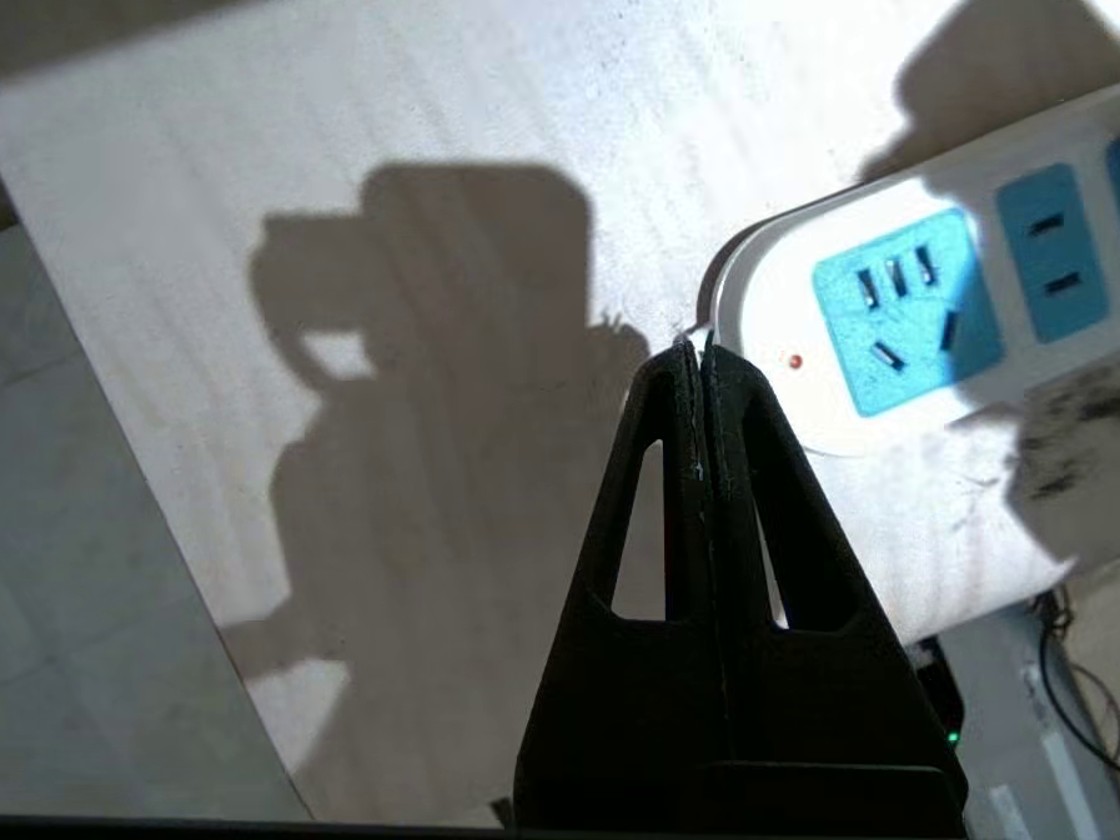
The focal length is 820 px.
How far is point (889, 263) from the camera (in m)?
0.19
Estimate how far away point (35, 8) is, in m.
0.18
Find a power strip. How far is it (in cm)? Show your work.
Location: (959, 280)
Edges: (1008, 127), (1101, 358)
Size in the image = √((1101 − 1008)² + (358 − 127)²) = 249 px
Actual size ≈ 6.0 cm
Depth = focal length × actual size / size in the image = 820 × 6.0 / 249 = 19.8 cm
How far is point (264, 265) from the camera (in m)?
0.19
